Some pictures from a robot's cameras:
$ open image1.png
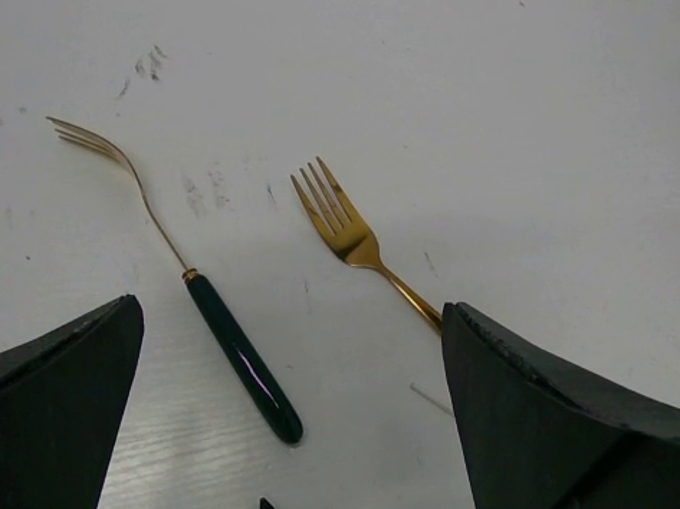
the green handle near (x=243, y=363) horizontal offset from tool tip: left: 24 millimetres
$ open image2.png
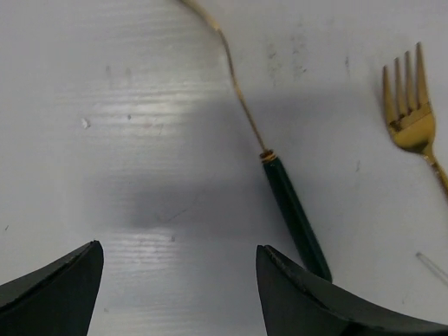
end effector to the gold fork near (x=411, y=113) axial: 70 millimetres
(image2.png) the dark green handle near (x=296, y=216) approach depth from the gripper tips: 35 millimetres
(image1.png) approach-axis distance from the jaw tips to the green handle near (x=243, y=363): 33 millimetres
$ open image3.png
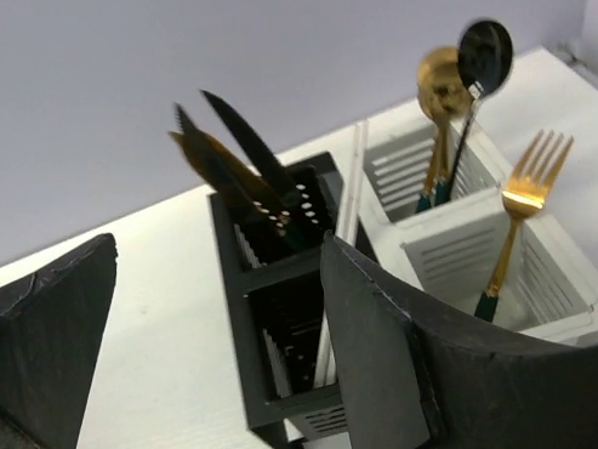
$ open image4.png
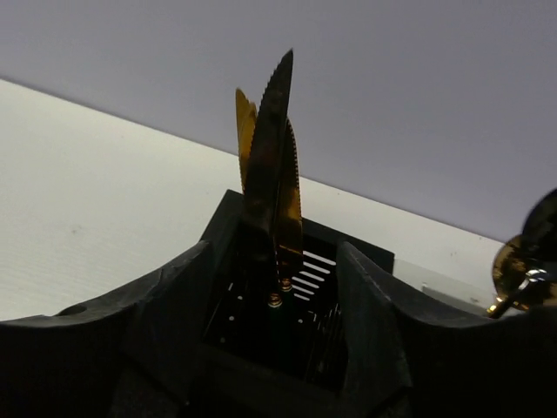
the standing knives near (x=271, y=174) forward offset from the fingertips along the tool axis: 38 millimetres
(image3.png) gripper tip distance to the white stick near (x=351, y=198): 206 millimetres
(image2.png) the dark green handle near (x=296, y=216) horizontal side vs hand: right
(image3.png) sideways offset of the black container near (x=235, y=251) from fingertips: right: 7 millimetres
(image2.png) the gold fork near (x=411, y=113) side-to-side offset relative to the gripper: right: 119 millimetres
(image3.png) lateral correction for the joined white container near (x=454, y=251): right
